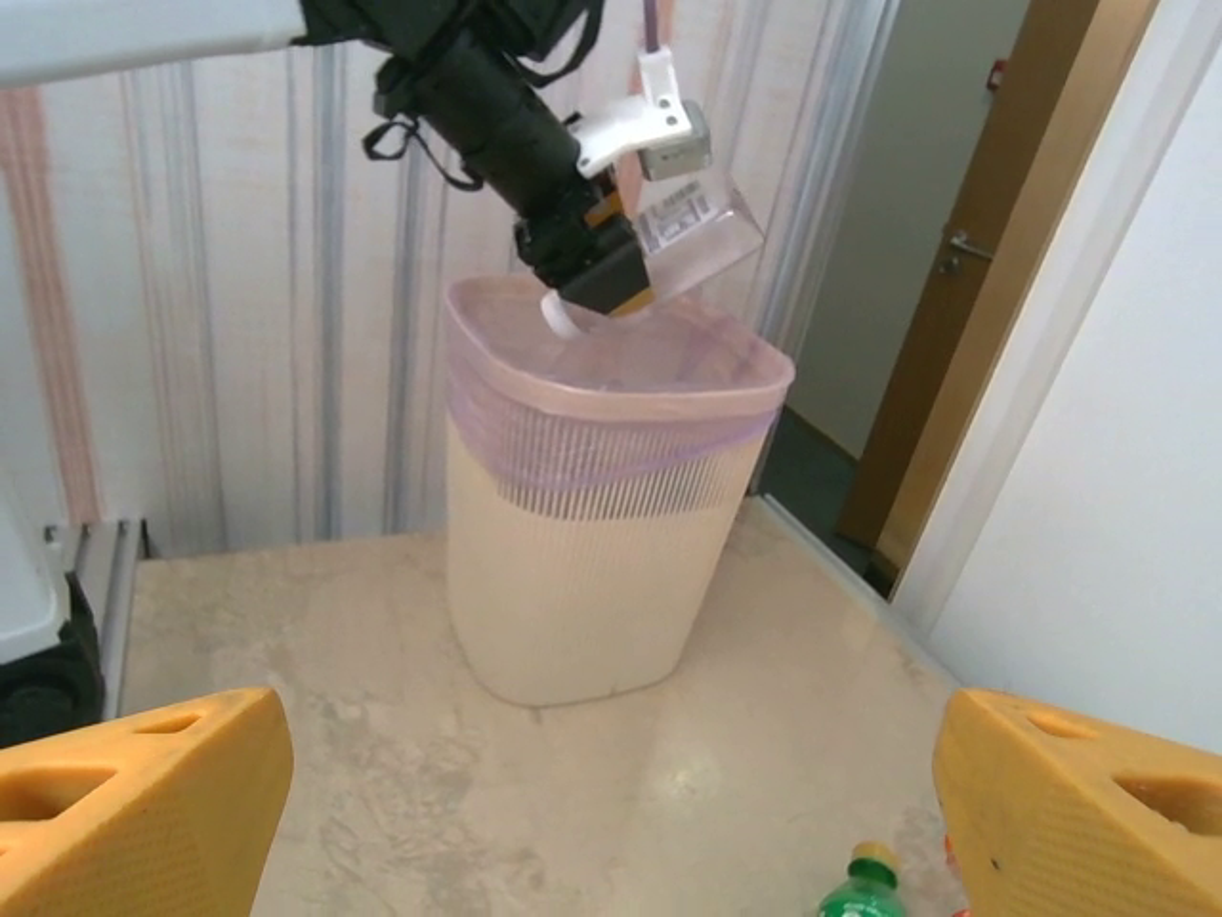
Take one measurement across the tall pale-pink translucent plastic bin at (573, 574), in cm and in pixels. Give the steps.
Real size: about 23.5 cm
Edge pixels: (447, 490), (744, 488)
Apparent size = sqrt((744 - 447)^2 + (490 - 488)^2) = 297 px
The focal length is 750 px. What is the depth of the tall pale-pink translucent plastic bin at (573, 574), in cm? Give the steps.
Depth = focal length * real size / apparent size = 750 * 23.5 / 297 = 59.3 cm
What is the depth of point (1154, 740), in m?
0.077
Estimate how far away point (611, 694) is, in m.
0.652
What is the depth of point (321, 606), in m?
0.689
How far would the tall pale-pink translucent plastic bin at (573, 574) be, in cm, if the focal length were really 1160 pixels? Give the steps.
Depth = focal length * real size / apparent size = 1160 * 23.5 / 297 = 91.8 cm
